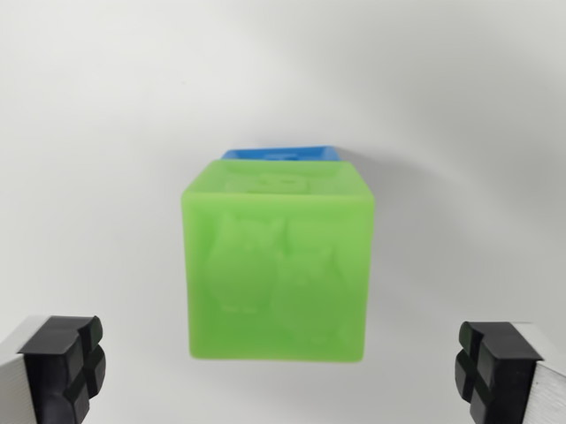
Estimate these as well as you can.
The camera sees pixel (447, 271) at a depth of 24.2 centimeters.
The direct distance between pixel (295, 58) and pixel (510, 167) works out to 12.0 centimeters.
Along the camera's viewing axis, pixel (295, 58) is 21.4 centimeters out.
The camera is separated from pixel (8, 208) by 23.4 centimeters.
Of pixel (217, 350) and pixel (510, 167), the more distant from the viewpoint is pixel (510, 167).
